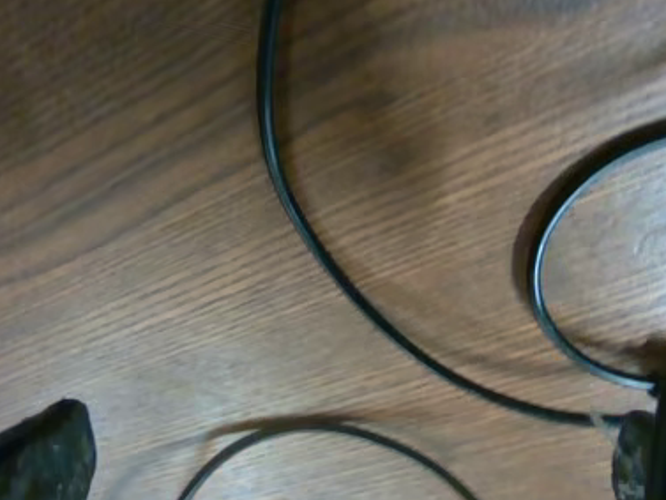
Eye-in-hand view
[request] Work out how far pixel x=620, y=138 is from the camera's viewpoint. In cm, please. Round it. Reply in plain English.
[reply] From the lens, pixel x=620, y=138 is about 12 cm away.
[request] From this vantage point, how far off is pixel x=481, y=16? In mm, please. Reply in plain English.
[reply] Measured from the camera, pixel x=481, y=16 is 112 mm away.
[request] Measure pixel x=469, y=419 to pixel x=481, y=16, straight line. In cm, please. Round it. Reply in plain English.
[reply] The distance separating pixel x=469, y=419 and pixel x=481, y=16 is roughly 11 cm.
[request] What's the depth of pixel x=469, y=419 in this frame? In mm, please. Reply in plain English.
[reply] Pixel x=469, y=419 appears at a camera distance of 164 mm.
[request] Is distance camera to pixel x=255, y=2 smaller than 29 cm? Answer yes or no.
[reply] yes
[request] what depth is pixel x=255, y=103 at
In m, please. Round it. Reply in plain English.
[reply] In camera coordinates, pixel x=255, y=103 has a depth of 0.13 m.
